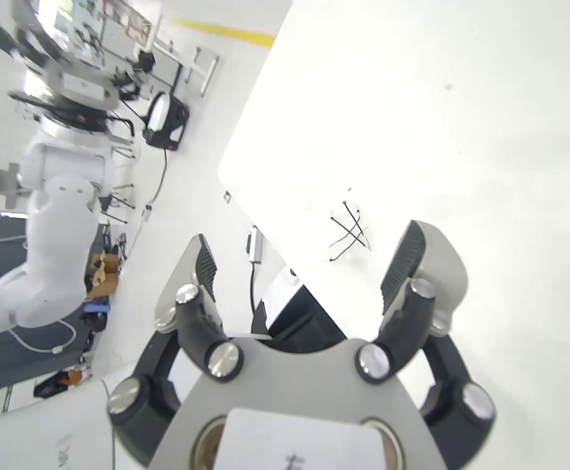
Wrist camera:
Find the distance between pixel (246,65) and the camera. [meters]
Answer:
1.931 meters
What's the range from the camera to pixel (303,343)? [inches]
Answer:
28.7 inches
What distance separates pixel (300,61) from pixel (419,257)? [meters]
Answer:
0.583 meters
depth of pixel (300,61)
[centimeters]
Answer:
49.4 centimeters
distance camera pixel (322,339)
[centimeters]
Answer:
72.4 centimeters
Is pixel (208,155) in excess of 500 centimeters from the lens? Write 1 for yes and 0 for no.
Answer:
0
